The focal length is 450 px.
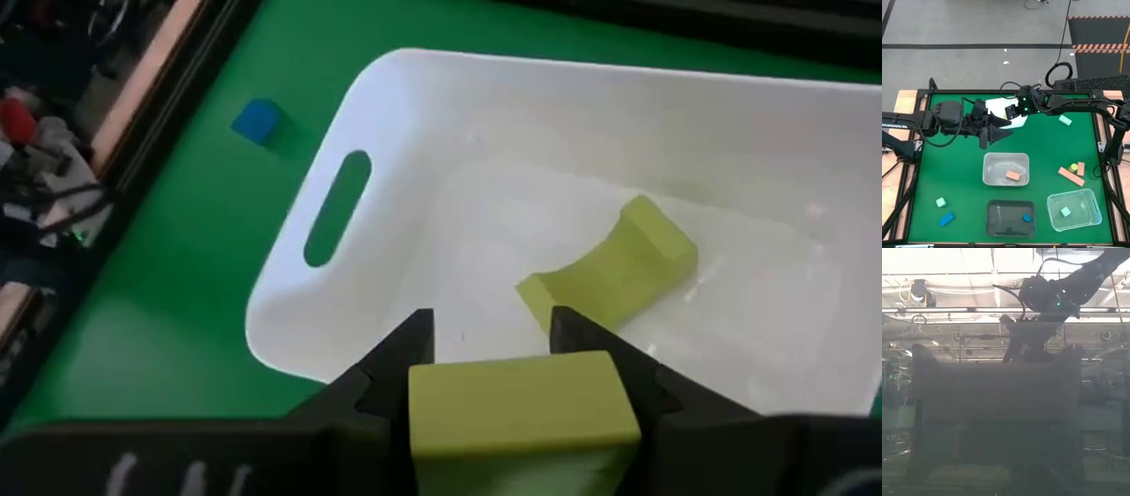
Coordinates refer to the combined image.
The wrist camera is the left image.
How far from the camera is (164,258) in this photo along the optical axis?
35.9cm

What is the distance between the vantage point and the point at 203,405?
289 mm

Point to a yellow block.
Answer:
[512,400]

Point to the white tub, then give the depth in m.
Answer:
[413, 152], 0.213 m

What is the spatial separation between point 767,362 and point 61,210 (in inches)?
21.07

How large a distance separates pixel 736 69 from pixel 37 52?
11.941ft

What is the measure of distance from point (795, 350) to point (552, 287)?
0.266 feet

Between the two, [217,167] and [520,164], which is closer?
[520,164]

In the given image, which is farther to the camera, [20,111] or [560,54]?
[20,111]

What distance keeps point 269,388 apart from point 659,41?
28.0 cm

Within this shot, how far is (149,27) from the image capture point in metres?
2.571

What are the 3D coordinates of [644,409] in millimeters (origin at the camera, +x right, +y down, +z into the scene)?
(28, 22, 63)

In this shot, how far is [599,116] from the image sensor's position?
0.514 ft

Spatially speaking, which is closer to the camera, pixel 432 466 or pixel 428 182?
pixel 432 466

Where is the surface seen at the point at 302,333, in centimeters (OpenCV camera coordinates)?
(-5.8, 3.5, 18.5)

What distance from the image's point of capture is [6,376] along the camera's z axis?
15.70 inches

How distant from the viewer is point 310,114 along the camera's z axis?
320 mm

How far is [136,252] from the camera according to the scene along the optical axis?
383mm

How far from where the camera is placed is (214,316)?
30.8 centimetres
